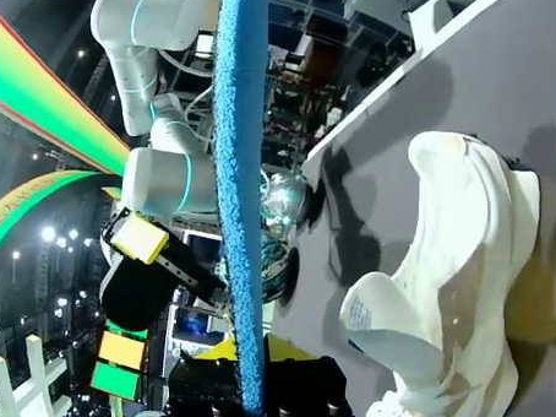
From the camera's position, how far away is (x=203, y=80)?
2.39m

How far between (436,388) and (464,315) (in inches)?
1.89

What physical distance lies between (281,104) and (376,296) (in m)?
3.16

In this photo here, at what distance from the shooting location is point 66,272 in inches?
178.52

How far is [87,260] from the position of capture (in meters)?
5.32

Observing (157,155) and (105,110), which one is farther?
(105,110)

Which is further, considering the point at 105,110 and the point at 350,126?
the point at 105,110

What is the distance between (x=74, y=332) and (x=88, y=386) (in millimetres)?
1768

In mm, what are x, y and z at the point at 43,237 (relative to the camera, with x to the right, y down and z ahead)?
(-4792, 409, 3669)

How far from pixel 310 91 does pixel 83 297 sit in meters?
6.98

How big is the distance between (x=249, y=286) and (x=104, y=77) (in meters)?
6.95

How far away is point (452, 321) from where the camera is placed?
0.368 feet

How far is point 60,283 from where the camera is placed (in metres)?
4.29

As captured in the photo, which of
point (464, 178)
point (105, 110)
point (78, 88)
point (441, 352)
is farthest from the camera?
point (105, 110)

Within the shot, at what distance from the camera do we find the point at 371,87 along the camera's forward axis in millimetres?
2154

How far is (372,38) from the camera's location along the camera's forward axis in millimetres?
1789

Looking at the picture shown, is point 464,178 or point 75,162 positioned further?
point 75,162

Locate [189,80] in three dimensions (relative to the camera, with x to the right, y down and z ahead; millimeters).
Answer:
(-896, -1358, 2361)

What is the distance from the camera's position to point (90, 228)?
17.530ft

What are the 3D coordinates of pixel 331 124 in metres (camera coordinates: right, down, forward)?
(0.656, -1.045, 3.052)

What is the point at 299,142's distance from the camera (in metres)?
2.71

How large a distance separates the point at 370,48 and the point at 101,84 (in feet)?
19.23

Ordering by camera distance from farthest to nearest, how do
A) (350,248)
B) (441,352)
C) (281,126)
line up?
(281,126) → (350,248) → (441,352)
